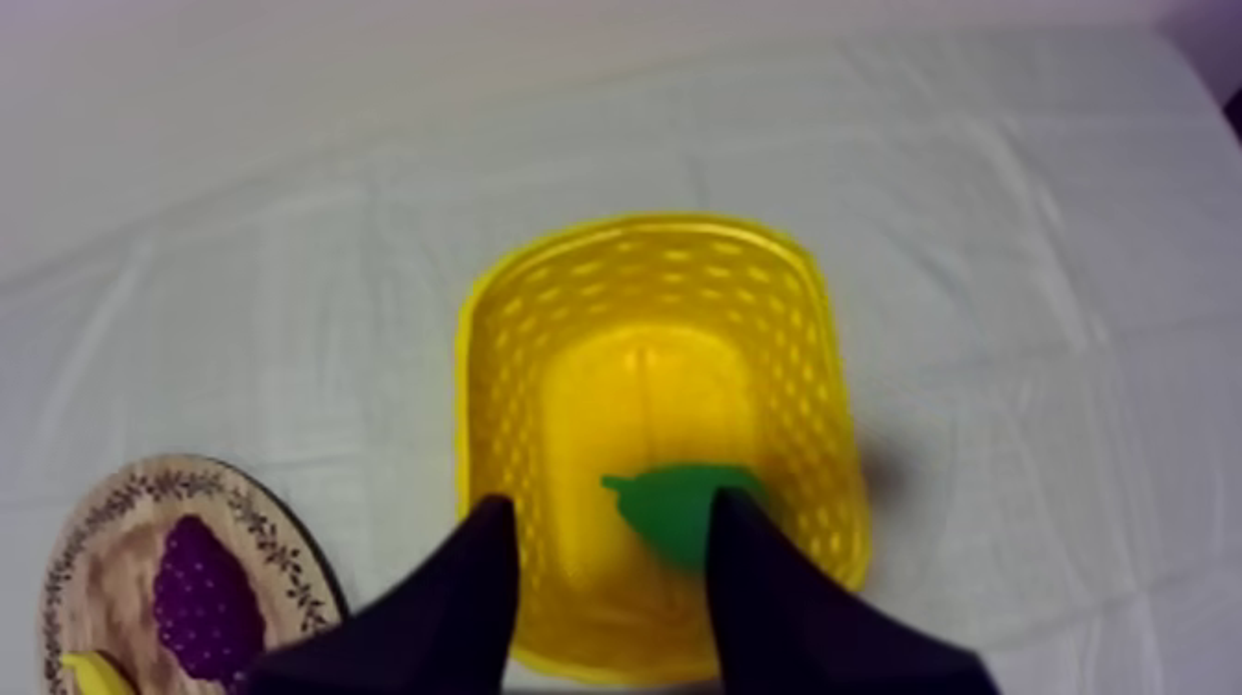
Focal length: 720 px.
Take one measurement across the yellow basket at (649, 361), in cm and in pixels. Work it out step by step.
Actual size ~ 18.1 cm
Edge pixels: (460, 486), (846, 413)
Apparent size = sqrt((846 - 460)**2 + (486 - 413)**2) = 393 px
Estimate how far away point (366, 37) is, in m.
0.434
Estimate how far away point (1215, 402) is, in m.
0.399
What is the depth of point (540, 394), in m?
0.423
